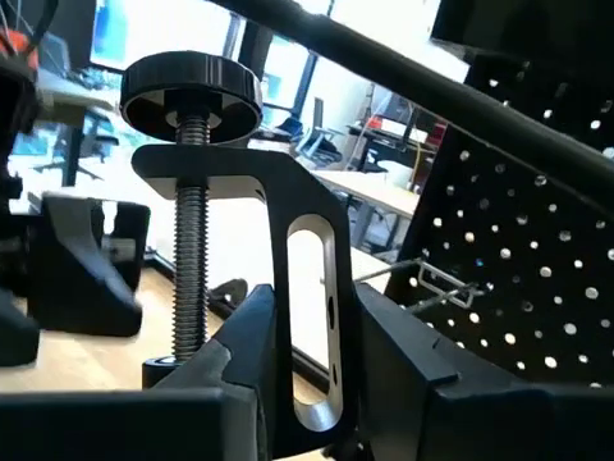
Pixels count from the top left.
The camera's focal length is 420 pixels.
Q: Given the spot at 140,28 and the spot at 557,366, return the one closer to the camera.
[1] the spot at 557,366 [2] the spot at 140,28
A: 1
Q: Calculate the distance from the spot at 557,366 to the spot at 587,380.
A: 1.6 centimeters
Q: How far is the spot at 388,438 from me, looking through this camera?
[1] 7.6 centimeters [2] 3.7 centimeters
A: 1
Q: Find the real distance, not the image one, between the spot at 384,311 and the spot at 187,233.
[1] 5.4 centimeters [2] 7.9 centimeters [3] 11.6 centimeters
A: 1
Q: the depth at the spot at 393,126?
[1] 100.3 centimeters [2] 181.5 centimeters [3] 328.4 centimeters [4] 594.4 centimeters
A: 3
Q: How far off is the spot at 384,311 from whoever took this picture?
[1] 8.7 centimeters [2] 6.1 centimeters
A: 1
